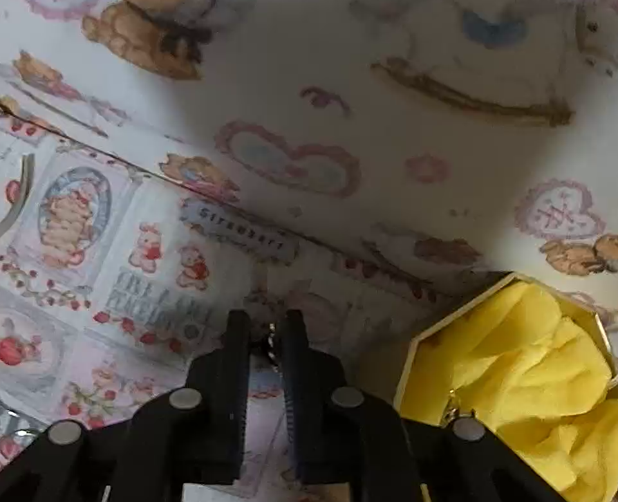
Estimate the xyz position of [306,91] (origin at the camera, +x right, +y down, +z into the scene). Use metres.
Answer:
(0.000, -0.031, 0.073)

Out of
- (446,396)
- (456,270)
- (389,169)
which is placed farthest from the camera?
(456,270)

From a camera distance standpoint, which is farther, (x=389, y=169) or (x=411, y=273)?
(x=411, y=273)

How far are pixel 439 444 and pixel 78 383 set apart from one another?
108mm

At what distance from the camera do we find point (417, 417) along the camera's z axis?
10.8 cm

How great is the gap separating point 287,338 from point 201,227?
52 mm

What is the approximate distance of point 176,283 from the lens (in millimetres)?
126

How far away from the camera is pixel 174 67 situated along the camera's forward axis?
73 millimetres

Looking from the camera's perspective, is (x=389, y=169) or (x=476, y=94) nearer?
(x=476, y=94)

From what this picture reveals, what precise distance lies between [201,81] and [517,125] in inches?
2.59

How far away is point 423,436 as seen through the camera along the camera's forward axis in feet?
0.251

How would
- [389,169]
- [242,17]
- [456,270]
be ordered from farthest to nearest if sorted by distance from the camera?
[456,270], [389,169], [242,17]

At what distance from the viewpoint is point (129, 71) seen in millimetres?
76

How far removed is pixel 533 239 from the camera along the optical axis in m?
0.102

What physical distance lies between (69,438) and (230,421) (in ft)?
0.112

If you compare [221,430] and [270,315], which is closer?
[221,430]

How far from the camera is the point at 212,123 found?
0.290 ft

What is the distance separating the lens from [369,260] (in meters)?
0.147

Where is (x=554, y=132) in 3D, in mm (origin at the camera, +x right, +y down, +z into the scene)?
(50, -22, 65)

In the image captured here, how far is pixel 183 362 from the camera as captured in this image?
122mm

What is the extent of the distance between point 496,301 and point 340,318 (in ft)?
0.185

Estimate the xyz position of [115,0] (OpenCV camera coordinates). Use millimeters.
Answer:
(-36, -48, 57)
